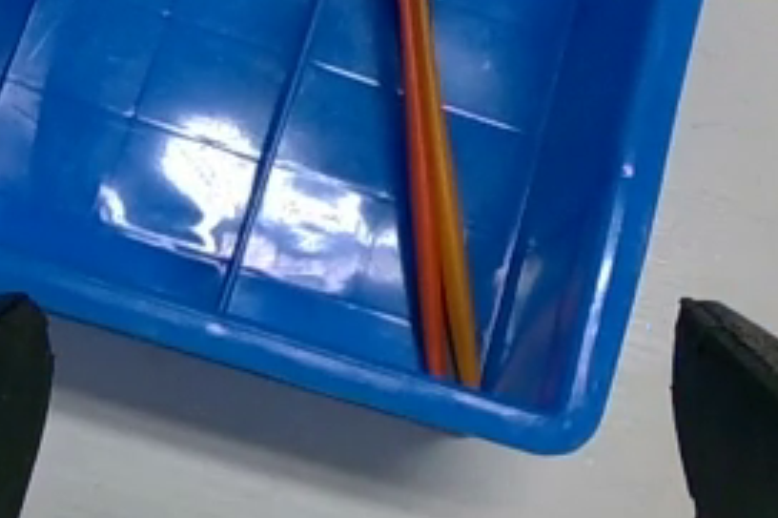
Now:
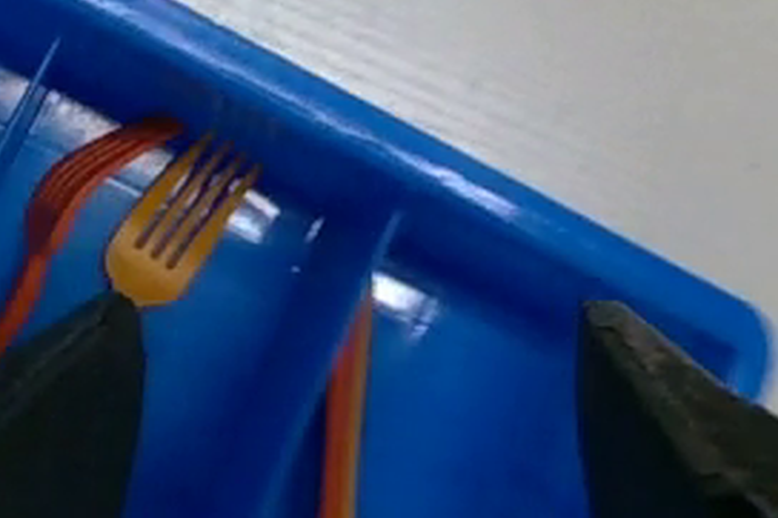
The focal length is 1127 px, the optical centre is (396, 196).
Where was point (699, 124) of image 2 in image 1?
out of view
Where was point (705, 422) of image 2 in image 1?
on the gripper
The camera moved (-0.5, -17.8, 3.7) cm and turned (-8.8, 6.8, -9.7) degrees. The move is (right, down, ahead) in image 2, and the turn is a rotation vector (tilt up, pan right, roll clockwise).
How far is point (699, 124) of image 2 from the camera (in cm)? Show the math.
Match in image 1: out of view, so can't triangulate
Estimated depth ≈ 35.0 cm
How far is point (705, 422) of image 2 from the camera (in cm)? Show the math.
Match in image 1: it moves with the camera, so can't triangulate
Estimated depth ≈ 9.8 cm
